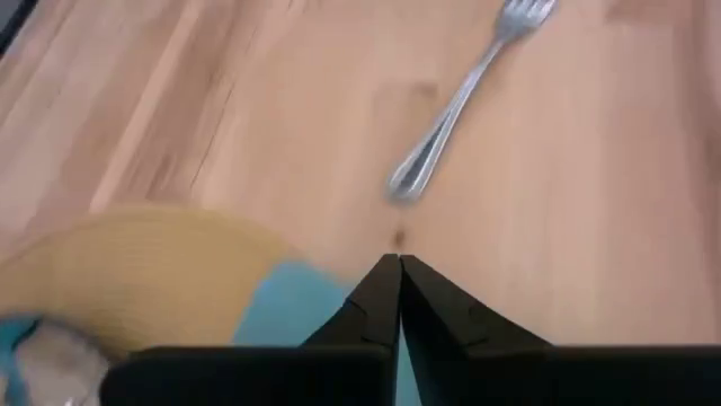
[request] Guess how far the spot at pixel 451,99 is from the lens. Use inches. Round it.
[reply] Around 8 inches
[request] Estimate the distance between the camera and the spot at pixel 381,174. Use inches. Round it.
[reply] Around 8 inches
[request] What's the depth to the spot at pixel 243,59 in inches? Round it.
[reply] Around 10 inches
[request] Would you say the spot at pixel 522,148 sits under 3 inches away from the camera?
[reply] No
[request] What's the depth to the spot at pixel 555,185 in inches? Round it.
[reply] Around 7 inches
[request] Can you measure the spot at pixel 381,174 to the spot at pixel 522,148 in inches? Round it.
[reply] Around 3 inches
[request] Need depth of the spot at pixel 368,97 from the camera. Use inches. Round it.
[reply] Around 9 inches
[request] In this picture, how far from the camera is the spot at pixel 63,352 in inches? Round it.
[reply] Around 7 inches
